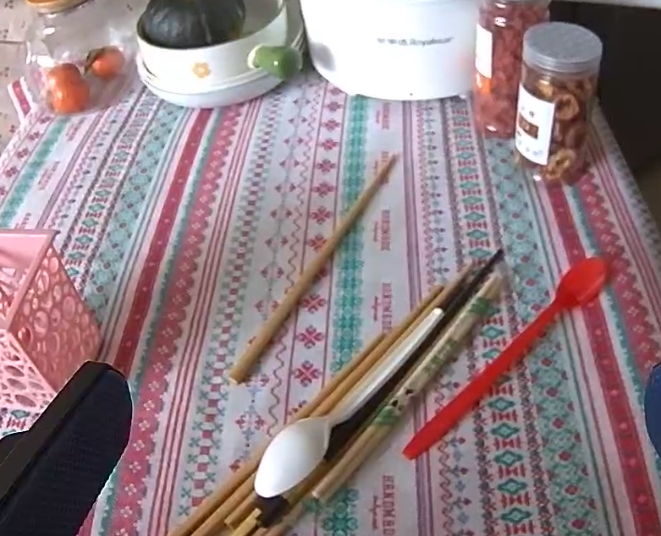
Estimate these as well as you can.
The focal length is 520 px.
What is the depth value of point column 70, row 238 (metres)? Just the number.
0.491
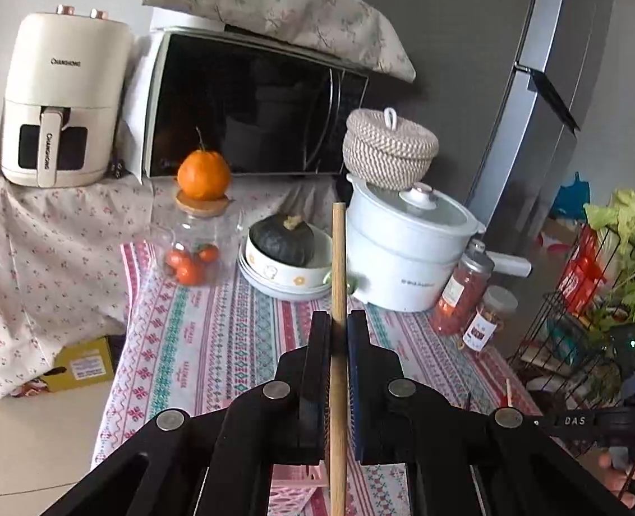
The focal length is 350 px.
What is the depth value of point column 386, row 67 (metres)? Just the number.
0.659
